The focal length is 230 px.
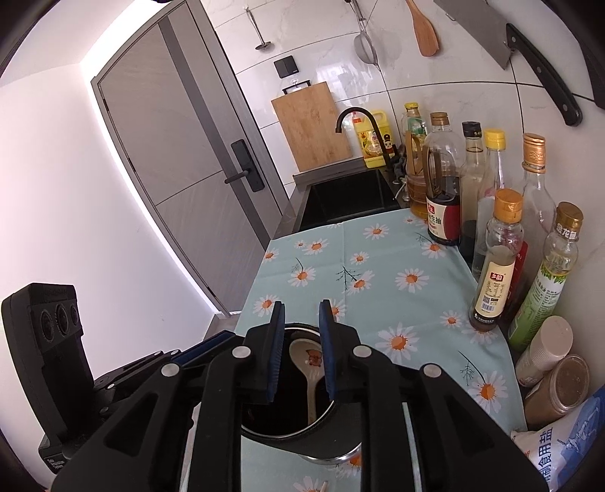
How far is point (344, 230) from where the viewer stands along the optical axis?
0.601 metres

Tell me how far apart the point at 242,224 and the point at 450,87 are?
1192 millimetres

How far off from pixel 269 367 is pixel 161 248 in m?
1.665

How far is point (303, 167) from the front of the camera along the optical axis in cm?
101.7

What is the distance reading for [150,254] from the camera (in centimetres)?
133.4

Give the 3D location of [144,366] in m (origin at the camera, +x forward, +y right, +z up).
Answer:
(0.135, -0.122, -0.090)

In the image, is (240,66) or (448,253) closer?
(448,253)

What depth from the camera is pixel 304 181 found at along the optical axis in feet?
3.429

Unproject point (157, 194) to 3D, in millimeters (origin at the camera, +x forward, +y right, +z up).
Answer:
(1231, -895, 358)

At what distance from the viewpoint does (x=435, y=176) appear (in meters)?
0.362

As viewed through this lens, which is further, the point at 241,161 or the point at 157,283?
the point at 157,283

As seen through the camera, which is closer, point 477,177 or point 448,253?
point 477,177

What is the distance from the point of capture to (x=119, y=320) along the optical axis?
1008 millimetres

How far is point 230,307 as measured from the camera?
5.846 feet

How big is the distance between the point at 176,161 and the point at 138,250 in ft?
2.056

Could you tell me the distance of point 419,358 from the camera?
0.870 feet

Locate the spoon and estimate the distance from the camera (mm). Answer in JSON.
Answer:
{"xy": [308, 360], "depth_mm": 194}

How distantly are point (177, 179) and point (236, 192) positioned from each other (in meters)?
0.384
